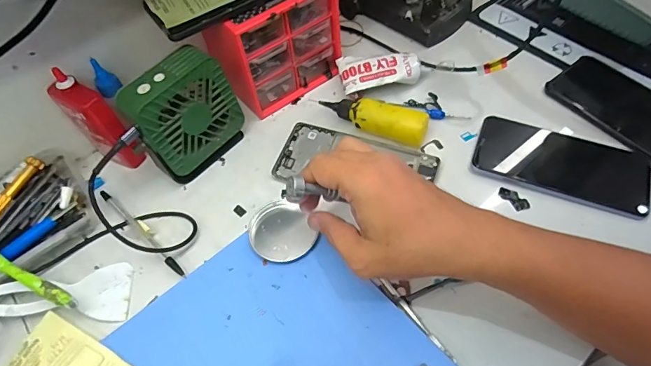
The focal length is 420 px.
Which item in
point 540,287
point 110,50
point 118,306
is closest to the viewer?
point 540,287

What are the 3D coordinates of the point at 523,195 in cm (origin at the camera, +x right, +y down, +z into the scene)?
(19.4, 1.2, 40.9)

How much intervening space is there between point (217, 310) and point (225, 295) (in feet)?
0.047

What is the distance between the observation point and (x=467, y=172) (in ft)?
1.410

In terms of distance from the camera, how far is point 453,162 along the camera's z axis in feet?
1.440

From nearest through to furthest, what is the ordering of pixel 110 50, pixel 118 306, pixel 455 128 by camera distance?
pixel 118 306 < pixel 110 50 < pixel 455 128

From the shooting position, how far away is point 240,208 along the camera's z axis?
1.400ft

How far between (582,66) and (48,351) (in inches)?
25.10

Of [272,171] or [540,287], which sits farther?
[272,171]

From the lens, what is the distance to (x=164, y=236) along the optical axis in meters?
0.415

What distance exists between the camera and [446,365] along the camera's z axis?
32.1 cm

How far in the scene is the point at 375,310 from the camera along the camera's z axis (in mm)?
348

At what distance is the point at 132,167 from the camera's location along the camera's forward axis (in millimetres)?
468

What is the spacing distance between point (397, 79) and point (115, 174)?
0.329 m

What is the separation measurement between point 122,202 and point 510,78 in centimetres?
45.7

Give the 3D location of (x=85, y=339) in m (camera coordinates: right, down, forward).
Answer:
(-0.202, 0.132, 0.358)

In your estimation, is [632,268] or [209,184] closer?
[632,268]

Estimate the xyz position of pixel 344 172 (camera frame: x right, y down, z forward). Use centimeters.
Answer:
(1.3, -0.7, 29.0)

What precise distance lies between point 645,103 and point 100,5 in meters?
0.583

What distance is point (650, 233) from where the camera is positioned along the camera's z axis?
382 mm

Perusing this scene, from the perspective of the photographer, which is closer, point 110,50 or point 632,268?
point 632,268

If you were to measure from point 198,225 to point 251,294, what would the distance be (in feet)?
0.323

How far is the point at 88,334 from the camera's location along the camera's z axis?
14.19 inches
